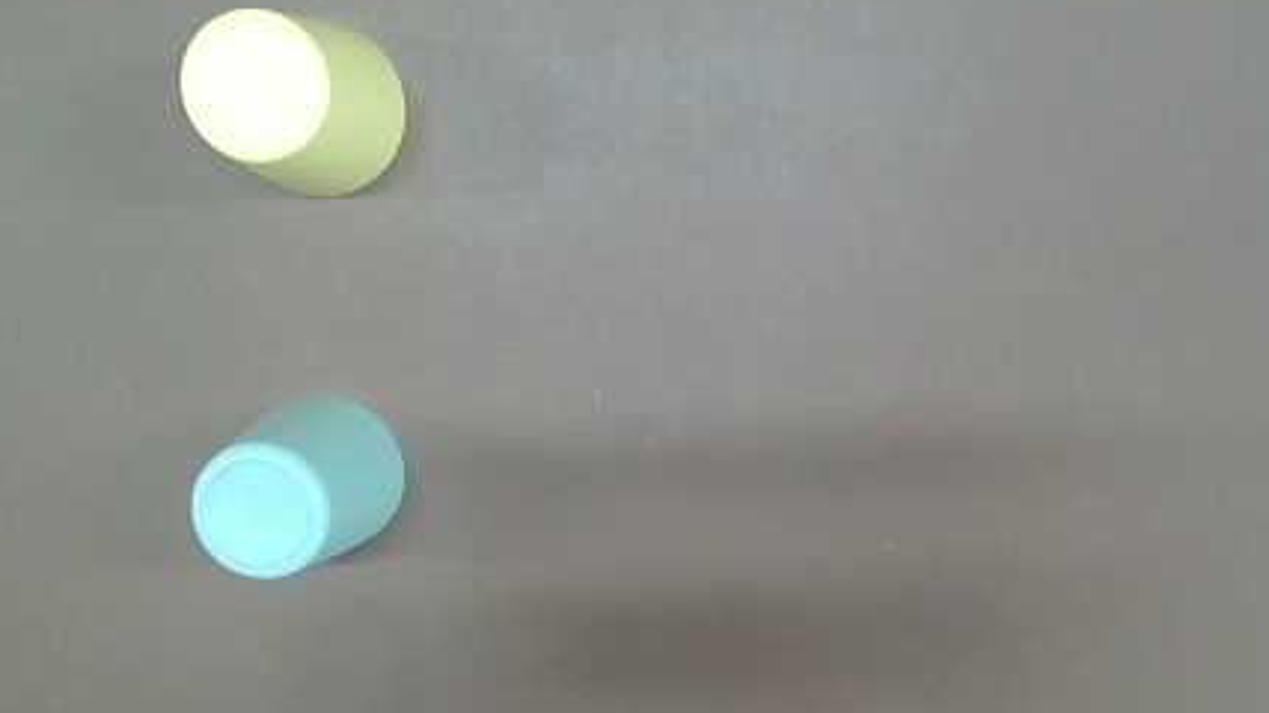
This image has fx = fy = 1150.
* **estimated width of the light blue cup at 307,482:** 6.6 cm
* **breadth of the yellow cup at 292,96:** 6.3 cm
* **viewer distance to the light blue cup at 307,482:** 45.5 cm
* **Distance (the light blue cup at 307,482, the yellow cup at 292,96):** 14.8 cm
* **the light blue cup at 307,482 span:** 9.8 cm
